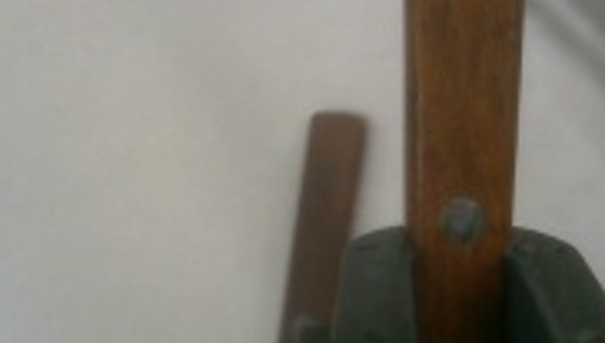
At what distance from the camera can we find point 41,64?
0.786 feet

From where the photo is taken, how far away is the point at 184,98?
0.23 m

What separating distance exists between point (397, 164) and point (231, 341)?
68mm

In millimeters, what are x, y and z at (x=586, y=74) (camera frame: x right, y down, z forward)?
(84, -29, 209)

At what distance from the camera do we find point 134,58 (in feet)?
0.77

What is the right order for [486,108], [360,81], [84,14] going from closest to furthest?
[486,108]
[360,81]
[84,14]

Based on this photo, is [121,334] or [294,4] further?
[294,4]

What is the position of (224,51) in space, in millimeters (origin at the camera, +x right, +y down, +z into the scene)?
(-23, -36, 231)

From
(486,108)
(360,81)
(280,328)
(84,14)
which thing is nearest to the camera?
(486,108)

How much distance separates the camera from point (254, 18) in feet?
0.77

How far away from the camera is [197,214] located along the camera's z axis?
0.703 ft

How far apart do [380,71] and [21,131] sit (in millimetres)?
111

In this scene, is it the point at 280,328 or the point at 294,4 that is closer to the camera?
the point at 280,328

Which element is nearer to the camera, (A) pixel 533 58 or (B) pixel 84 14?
(A) pixel 533 58

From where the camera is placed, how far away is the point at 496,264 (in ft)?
0.28

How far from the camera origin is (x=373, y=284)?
8.4cm

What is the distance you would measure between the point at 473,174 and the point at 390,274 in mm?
16

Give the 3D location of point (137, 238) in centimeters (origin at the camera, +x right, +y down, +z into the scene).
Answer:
(-4.7, 2.0, 21.5)

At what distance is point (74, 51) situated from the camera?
0.24 metres

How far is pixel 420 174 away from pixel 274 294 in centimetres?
12.3

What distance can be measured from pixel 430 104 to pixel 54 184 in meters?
0.17

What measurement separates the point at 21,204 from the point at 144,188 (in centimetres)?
3.7

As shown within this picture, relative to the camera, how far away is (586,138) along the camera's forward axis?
0.20m
